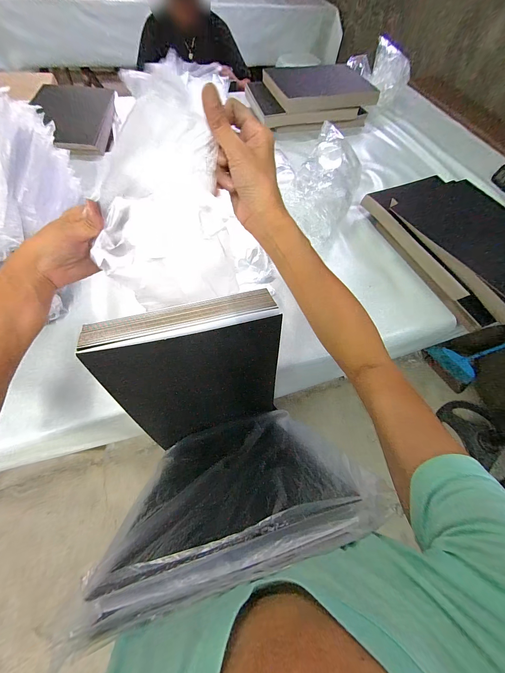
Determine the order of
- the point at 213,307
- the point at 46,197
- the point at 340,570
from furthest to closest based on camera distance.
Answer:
the point at 46,197, the point at 213,307, the point at 340,570

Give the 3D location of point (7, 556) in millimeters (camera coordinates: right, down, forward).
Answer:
(-1004, 904, 986)

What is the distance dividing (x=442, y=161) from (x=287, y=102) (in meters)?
0.737

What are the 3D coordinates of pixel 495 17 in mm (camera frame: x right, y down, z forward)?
(1204, -1580, 1189)

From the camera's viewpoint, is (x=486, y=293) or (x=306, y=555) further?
(x=486, y=293)

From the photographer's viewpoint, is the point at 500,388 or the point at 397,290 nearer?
the point at 397,290

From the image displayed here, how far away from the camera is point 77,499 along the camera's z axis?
3.519ft

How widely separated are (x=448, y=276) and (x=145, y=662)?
73.5 centimetres

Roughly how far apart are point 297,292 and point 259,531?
252mm

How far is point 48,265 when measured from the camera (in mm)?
265

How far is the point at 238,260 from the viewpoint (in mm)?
598

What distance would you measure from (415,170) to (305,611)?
47.46 inches

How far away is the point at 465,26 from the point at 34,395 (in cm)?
251.1

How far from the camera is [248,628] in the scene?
15.5 centimetres

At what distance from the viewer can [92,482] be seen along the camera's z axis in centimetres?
108.9

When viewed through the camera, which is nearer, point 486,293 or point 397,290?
point 486,293

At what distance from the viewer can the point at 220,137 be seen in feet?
0.743

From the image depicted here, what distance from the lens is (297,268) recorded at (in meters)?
0.276

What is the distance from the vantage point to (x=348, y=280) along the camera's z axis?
0.631m

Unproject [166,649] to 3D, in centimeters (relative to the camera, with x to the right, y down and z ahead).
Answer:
(-5.6, 20.4, 15.7)

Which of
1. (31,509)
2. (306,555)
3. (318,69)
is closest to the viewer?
(306,555)

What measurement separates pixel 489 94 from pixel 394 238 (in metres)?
1.406

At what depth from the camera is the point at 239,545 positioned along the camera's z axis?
21.2 cm
